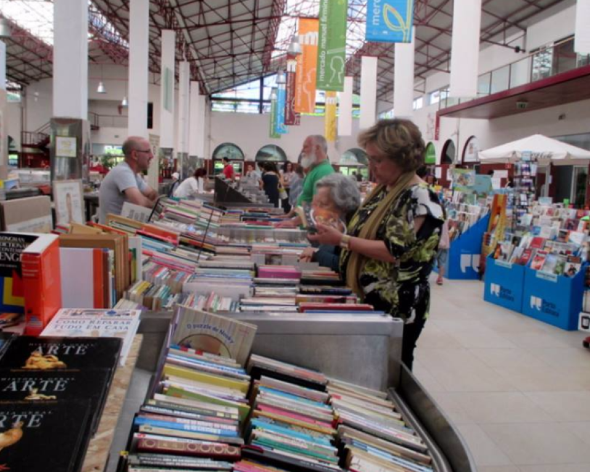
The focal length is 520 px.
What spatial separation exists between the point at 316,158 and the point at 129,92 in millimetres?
7412

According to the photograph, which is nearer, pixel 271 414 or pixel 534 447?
pixel 271 414

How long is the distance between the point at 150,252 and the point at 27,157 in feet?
87.4

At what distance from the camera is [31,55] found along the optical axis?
23.2 metres

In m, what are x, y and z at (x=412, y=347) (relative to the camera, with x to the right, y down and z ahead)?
(0.49, 0.47, 2.20)

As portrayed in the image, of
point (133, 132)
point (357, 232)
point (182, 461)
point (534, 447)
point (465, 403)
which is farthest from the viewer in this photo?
point (133, 132)

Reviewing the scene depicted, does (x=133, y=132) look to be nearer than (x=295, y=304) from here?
No

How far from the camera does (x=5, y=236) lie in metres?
1.42

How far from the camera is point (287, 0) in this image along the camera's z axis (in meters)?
17.6

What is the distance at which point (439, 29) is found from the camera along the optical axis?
16266 mm

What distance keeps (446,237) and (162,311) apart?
16.0ft

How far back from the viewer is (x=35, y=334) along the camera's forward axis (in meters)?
1.33

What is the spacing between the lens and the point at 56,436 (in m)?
0.87

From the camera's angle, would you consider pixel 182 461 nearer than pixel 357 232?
Yes

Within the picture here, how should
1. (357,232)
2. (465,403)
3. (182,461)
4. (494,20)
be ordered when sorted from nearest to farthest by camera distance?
(182,461)
(357,232)
(465,403)
(494,20)

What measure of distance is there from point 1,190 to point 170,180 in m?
12.7

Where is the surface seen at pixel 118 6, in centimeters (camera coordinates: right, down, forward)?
(-522, -677, 1548)

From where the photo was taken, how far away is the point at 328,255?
2.86 m

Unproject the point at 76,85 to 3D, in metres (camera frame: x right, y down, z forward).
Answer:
(-2.76, -1.90, 6.63)

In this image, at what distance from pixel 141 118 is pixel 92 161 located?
51.4 feet

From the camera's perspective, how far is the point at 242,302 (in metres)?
1.85

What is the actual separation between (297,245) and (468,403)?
1554mm

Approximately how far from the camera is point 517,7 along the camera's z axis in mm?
14578
